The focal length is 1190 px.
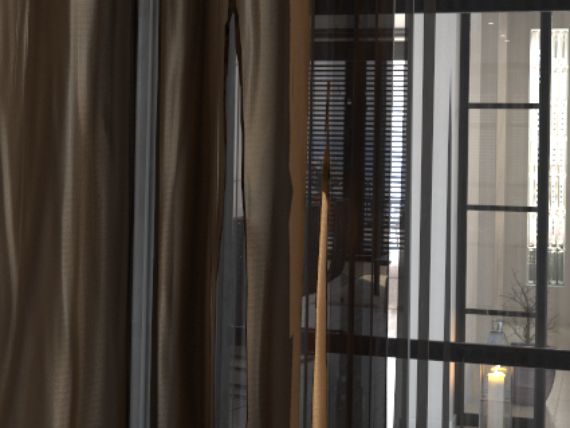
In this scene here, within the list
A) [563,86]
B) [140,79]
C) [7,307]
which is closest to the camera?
[7,307]

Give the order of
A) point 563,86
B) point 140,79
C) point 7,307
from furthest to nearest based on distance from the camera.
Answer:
point 563,86 > point 140,79 > point 7,307

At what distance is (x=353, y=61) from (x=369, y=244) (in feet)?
0.78

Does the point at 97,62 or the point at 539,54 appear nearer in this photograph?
the point at 97,62

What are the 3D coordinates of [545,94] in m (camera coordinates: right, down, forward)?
(0.37, -0.17, 1.73)

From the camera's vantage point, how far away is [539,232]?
1.74 m

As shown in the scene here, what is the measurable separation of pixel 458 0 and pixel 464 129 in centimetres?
19

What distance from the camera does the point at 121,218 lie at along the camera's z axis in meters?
1.54

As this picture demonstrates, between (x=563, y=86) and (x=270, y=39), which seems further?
(x=563, y=86)

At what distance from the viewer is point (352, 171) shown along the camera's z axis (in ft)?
4.99

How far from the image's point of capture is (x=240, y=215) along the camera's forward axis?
156 centimetres

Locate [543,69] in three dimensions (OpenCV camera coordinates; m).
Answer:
(0.37, -0.21, 1.72)

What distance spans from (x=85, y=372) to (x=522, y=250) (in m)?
0.65

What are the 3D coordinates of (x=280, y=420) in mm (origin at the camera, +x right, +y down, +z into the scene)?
(-6, 259, 1524)

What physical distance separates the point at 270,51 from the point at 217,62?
0.23 feet

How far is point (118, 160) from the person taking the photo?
5.05ft

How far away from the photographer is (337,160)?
1531mm

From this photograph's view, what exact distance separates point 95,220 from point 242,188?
0.20m

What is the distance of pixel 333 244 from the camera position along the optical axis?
5.03 ft

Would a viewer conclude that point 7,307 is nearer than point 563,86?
Yes

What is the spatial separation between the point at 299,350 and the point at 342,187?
0.22 metres

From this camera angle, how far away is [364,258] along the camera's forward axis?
155cm

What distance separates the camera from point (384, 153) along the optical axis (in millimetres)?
1532
